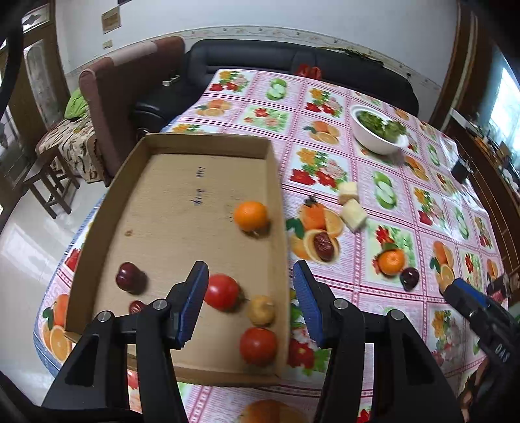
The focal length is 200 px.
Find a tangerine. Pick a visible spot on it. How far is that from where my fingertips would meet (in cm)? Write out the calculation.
Where the fingertips would meet: at (249, 265), depth: about 13.1 cm
Tangerine: at (250, 216), depth: about 20.8 cm
Forward = object depth - fingertip depth = 20.8 - 13.1 = 7.7 cm
Right of the fingertips: about 0.0 cm
Down from the fingertips: about -3.2 cm
Distance = sqrt(forward^2 + right^2 + down^2) = sqrt(7.7^2 + 0.0^2 + (-3.2)^2) = 8.3 cm
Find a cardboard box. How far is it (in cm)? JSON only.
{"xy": [165, 215], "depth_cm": 23.2}
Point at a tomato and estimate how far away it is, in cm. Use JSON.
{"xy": [259, 344], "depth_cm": 13.4}
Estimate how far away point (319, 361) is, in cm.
14.6
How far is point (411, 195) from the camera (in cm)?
28.6
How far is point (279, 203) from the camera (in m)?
0.214
